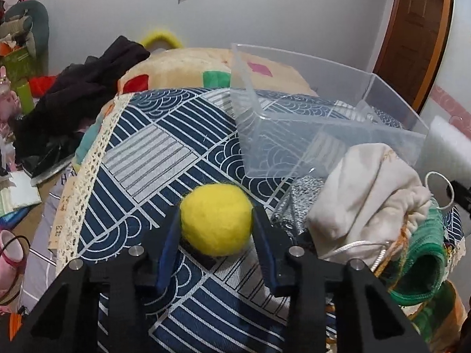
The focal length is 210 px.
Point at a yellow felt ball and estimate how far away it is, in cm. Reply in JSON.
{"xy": [216, 221], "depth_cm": 11.0}
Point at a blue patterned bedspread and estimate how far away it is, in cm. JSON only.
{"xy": [156, 157], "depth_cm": 18.8}
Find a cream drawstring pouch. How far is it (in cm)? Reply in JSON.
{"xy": [370, 198], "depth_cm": 9.9}
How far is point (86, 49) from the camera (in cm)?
115.4
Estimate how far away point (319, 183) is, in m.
0.146
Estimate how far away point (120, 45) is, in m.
0.669
